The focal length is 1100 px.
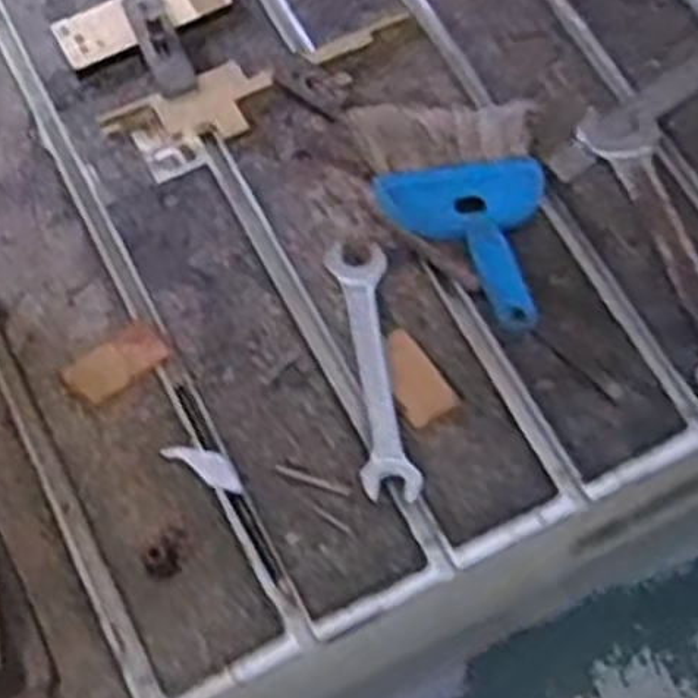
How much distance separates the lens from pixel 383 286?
778 millimetres

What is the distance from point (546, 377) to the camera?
0.751 m

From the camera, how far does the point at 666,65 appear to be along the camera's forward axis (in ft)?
2.827

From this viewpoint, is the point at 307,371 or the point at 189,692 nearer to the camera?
the point at 189,692

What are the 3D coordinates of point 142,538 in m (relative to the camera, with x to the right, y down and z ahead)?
(-0.133, 0.122, 0.708)

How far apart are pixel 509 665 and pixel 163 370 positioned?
2.673 ft

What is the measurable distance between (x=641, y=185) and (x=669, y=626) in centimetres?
79.6

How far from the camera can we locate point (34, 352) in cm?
77.4

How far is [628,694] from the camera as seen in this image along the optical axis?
4.520ft

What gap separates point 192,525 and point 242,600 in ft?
0.198

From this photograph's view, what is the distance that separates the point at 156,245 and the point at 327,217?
0.125 metres

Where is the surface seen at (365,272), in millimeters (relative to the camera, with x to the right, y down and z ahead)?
(12, -54, 783)

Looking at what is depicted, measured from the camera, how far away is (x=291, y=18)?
2.940ft

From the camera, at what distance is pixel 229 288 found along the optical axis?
786 mm

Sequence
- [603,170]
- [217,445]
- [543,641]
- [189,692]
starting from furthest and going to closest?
[543,641], [603,170], [217,445], [189,692]

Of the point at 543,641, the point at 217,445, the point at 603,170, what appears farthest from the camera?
the point at 543,641

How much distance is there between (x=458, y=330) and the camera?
76.9 cm

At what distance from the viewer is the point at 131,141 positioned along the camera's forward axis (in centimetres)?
84.6

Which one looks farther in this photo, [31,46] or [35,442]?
[31,46]

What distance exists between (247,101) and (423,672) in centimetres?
82.1

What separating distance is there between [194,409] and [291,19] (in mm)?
339

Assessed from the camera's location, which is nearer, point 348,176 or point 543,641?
point 348,176

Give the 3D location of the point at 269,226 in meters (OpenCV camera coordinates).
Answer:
(-0.058, -0.088, 0.810)
